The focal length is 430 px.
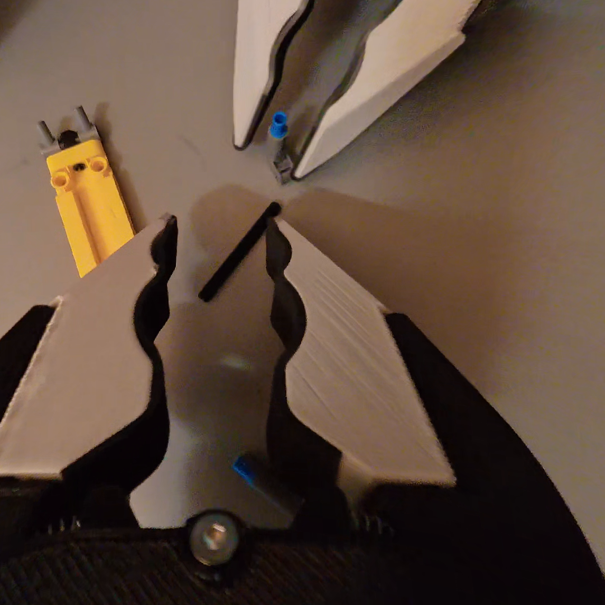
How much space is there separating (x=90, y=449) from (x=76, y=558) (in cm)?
1.7

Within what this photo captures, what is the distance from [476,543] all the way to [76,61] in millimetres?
210

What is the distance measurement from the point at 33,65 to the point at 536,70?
214mm

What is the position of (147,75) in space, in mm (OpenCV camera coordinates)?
(-68, -100, 168)

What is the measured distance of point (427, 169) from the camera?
17.7cm

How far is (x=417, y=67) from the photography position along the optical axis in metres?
0.130

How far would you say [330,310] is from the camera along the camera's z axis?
9.9cm

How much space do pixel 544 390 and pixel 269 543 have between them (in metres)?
0.142

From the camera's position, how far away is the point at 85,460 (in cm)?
6.1

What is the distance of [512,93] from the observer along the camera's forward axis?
0.612ft

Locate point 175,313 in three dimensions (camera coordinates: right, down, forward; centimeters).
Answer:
(-5.0, 0.3, 15.5)

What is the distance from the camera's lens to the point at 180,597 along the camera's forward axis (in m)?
0.048

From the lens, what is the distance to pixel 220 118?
169 mm

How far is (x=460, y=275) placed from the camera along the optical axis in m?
0.172

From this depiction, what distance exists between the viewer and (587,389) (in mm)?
171

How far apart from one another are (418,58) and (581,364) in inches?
4.66

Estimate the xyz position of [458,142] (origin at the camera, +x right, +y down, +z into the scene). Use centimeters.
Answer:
(5.9, -6.5, 18.0)
